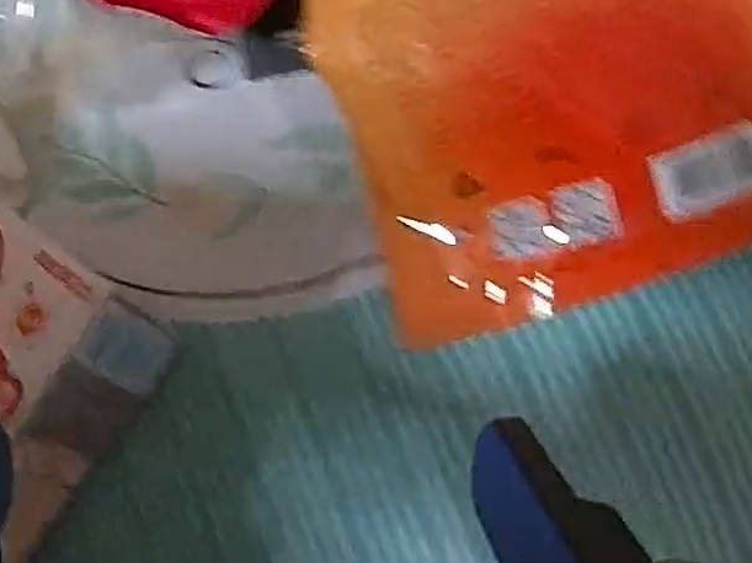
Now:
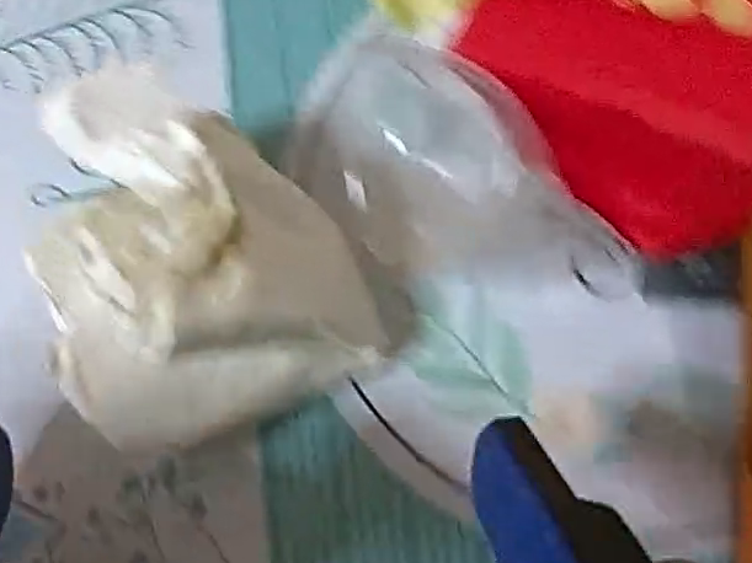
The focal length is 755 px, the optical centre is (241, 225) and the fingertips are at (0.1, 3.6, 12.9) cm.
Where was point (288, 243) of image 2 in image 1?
out of view
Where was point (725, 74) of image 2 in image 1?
out of view
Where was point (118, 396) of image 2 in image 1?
out of view
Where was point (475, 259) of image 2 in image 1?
[102, 92]
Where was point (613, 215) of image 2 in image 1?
[173, 12]
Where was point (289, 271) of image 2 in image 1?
out of view
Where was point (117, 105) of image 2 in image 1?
out of view
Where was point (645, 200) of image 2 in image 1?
out of view
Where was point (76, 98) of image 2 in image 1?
out of view
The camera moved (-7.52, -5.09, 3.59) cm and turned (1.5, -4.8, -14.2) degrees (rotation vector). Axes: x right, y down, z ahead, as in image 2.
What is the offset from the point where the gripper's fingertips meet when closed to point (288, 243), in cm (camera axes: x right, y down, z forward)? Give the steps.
Same point in image 1: out of view, so can't triangulate
Depth by eye ≈ 16.2 cm
Right of the camera = (x - centre x) × depth / focal length = (288 - 241) × 16.2 / 755 = 1.0 cm
Down from the camera = (y - centre y) × depth / focal length = (243 - 225) × 16.2 / 755 = 0.4 cm
Offset = (right, down, depth) - fingertips = (1.0, 0.4, 16.2) - (0.1, 3.6, 12.9) = (0.9, -3.2, 3.3) cm
Between the fingers? no
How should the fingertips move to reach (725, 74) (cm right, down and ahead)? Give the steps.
Same point in image 1: out of view, so can't triangulate
Depth by eye ≈ 14.1 cm
Right of the camera ≈ 10.8 cm
Down from the camera ≈ -3.4 cm
Offset = (right, down, depth) - fingertips = (10.8, -3.4, 14.1) - (0.1, 3.6, 12.9) = (10.7, -7.0, 1.2) cm
Between the fingers? no
